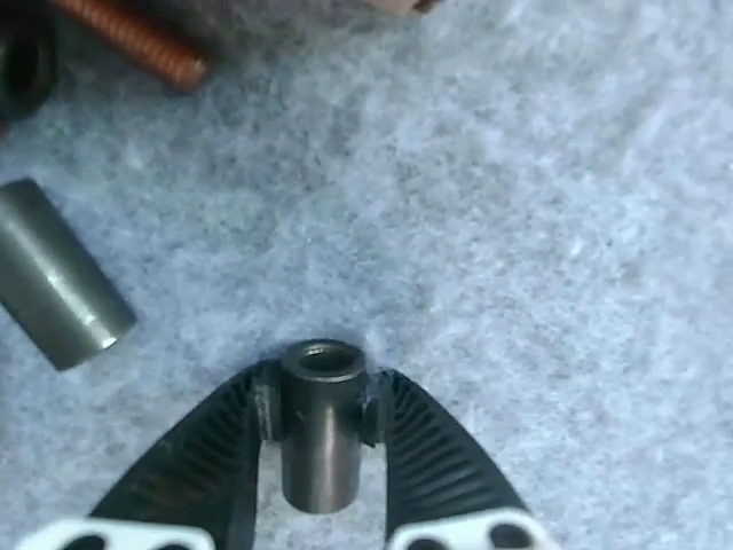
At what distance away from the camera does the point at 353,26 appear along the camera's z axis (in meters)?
0.096

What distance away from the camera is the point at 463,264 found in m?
0.111

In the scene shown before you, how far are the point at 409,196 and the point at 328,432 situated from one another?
0.170 ft

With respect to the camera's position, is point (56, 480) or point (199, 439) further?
point (56, 480)

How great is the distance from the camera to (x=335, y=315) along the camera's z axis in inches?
4.57

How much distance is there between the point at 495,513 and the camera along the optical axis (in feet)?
0.264

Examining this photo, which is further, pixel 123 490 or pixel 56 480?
pixel 56 480

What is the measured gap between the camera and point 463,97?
3.92 inches

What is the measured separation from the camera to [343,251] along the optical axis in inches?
4.37

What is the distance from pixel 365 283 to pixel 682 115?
7.1 centimetres

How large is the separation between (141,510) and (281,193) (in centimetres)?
6.2

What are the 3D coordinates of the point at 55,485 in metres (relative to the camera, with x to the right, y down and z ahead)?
(-0.083, 0.054, 0.134)

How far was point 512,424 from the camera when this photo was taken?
126 millimetres

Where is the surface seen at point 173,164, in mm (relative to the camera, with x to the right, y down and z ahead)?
(-41, -22, 105)

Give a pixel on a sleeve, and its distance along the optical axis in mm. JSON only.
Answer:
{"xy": [318, 448], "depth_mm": 109}

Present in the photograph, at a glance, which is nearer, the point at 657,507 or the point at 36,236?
the point at 36,236

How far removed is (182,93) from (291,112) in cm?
2.1

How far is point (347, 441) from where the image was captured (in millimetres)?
111
